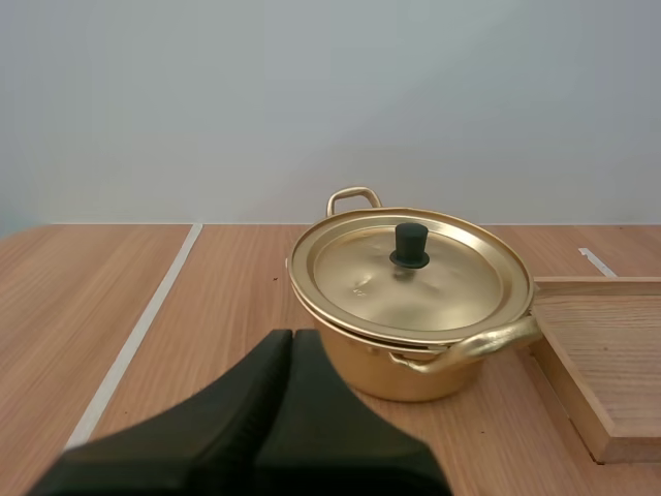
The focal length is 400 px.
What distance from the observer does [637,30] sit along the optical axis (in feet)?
1.301

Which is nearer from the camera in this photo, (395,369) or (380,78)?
(395,369)

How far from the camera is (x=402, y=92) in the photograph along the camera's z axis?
42.2 cm

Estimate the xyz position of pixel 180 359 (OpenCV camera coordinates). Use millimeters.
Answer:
(-118, 88, 304)

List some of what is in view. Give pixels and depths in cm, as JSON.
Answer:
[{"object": "pot", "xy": [413, 300], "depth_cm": 25.3}]

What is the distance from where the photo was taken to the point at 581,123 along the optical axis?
0.443m

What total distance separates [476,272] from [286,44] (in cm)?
28.4

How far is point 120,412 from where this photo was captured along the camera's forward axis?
0.860ft

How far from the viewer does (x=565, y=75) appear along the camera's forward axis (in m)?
0.417

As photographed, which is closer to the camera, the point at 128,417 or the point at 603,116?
the point at 128,417

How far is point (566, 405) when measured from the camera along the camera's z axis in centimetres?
26.6

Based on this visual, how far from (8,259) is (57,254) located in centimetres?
4.6

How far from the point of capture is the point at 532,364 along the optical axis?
0.997 ft

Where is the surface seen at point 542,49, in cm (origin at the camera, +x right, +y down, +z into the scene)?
(20.9, -19.5, 40.3)

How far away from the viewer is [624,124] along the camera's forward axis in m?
0.445

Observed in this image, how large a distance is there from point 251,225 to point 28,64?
27.4 cm

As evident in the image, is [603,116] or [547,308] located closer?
[547,308]

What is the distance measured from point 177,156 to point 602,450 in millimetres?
454
